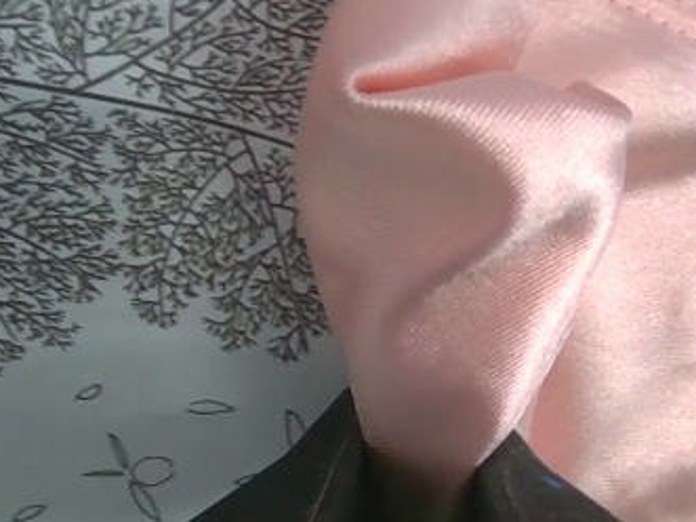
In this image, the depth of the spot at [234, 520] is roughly 87 mm.
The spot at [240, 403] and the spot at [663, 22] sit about 96 mm from each other.
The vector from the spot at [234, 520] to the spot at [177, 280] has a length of 50 mm.
